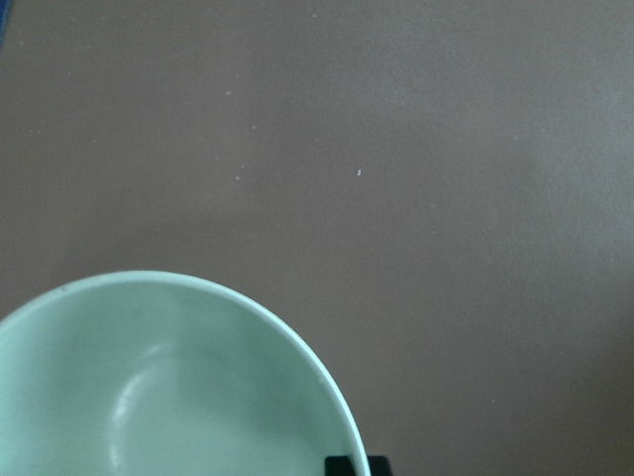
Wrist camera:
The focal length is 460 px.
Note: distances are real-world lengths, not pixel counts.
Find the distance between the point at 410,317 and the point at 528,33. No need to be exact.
13 cm.
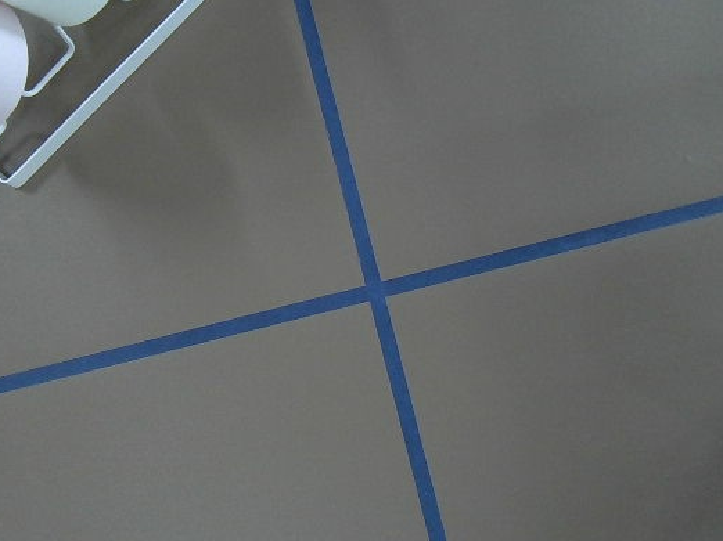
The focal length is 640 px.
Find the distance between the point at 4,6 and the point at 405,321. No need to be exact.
27 cm.
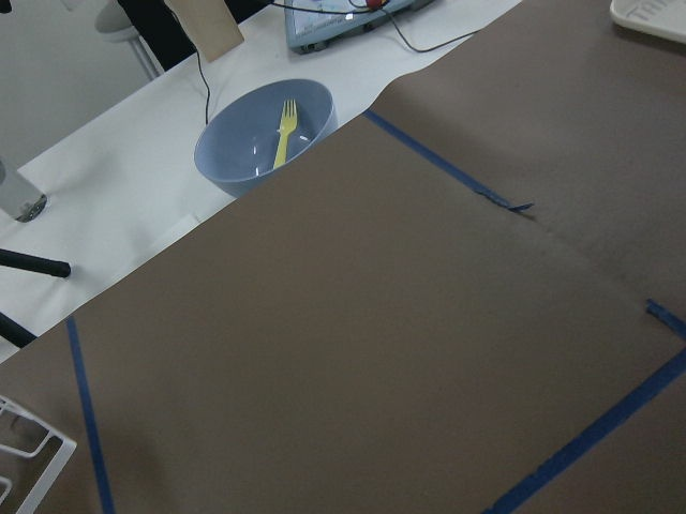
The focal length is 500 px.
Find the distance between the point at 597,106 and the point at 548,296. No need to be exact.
20 cm.
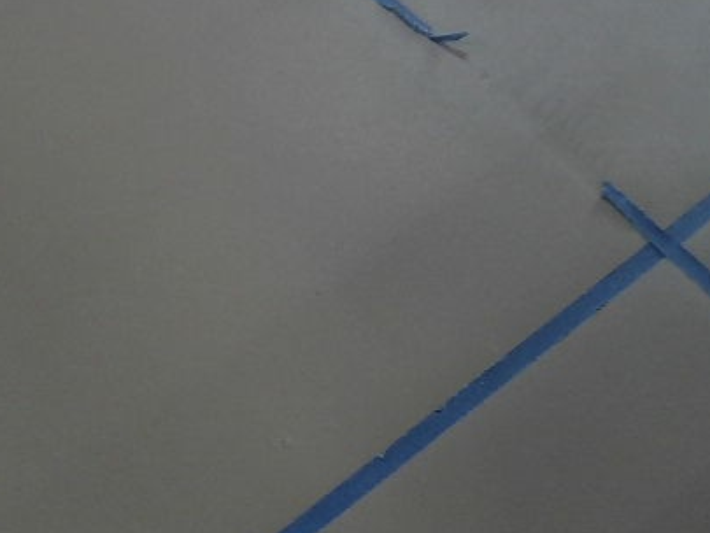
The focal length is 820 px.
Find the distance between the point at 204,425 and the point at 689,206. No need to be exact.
25 cm.
